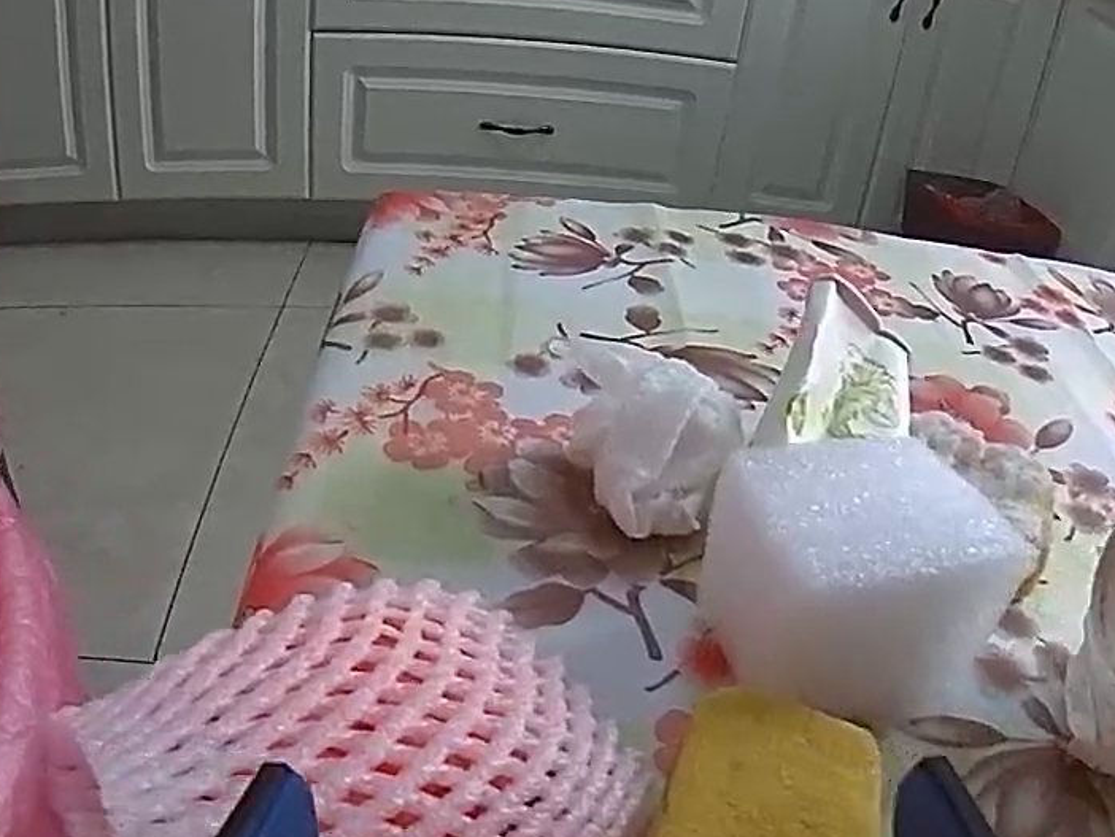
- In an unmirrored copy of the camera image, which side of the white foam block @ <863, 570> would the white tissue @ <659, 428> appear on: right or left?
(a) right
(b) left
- b
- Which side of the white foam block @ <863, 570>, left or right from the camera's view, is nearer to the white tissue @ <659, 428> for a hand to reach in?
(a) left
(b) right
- a
